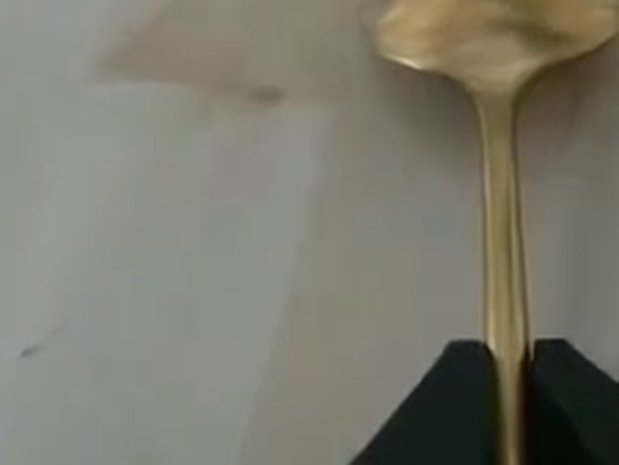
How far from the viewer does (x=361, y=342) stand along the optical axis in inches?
4.12

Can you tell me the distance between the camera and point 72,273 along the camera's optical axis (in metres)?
0.118

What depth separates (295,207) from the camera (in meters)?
0.113

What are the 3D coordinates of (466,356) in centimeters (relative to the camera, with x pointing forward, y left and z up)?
(9.6, -1.7, -1.3)

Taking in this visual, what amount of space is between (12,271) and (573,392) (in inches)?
2.88

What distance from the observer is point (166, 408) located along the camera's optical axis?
0.108m

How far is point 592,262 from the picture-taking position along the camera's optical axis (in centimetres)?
10.2

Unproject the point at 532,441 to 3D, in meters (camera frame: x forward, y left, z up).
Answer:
(0.089, -0.023, -0.021)

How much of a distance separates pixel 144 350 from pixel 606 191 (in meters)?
0.059

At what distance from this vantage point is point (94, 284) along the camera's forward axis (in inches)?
4.58

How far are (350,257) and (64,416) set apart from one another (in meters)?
0.039

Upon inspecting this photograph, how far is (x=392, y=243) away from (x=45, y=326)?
4.4cm

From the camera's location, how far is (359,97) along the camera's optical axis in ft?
0.388

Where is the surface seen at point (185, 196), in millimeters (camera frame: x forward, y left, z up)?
(118, 15, 5)

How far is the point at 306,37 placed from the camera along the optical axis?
0.122 m

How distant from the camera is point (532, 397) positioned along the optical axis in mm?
89

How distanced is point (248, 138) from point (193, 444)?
0.040m

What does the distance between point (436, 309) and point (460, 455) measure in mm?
33
